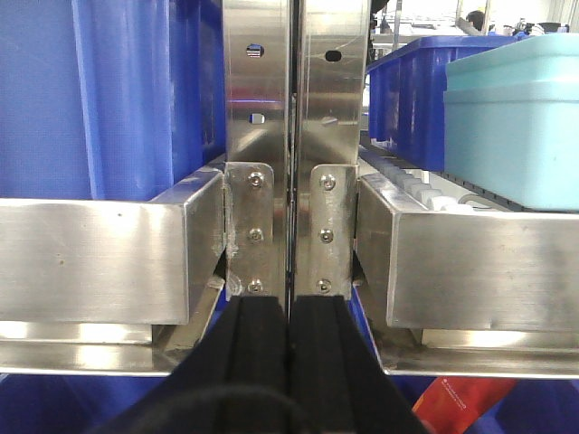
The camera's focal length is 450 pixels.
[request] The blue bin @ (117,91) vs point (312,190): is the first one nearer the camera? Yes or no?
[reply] yes
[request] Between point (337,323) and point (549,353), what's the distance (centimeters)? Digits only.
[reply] 27.2
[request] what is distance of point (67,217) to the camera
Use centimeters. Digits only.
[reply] 23.1
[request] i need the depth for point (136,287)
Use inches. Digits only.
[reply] 9.3
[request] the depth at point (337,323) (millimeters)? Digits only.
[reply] 94
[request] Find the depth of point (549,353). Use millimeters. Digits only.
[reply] 296
